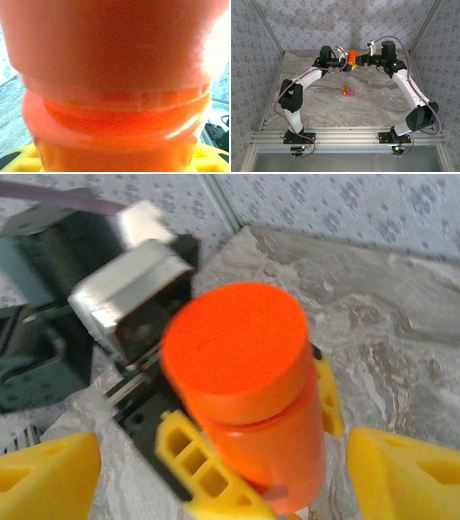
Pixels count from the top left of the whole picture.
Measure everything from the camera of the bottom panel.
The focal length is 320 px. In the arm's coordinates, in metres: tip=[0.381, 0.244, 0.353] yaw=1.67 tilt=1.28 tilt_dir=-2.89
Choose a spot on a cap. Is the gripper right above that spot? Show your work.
Cap: pixel (234, 339)
Spot straight below the gripper: (300, 513)
Offset right in the image ≈ 0.012 m (measured in the arm's xy plane; from this camera angle, the point appears left of the landing spot)
Offset up in the image ≈ 0.025 m
Image right, in the arm's axes = (cos(yaw), sin(yaw)) = (cos(1.67), sin(1.67)) = (-0.099, 0.995)
Image up, in the arm's axes = (-sin(yaw), cos(yaw)) = (-0.995, -0.099)
Move = offset right × image right + offset up × image up = 0.012 × (-0.099, 0.995) + 0.025 × (-0.995, -0.099) = (-0.026, 0.009) m
Target = tip + move = (0.381, 0.244) + (-0.026, 0.009) = (0.355, 0.253) m
Distance to move = √((-0.026)² + 0.009²) = 0.028 m
Lined up (within 0.02 m)? 0.028 ≥ 0.02, so no
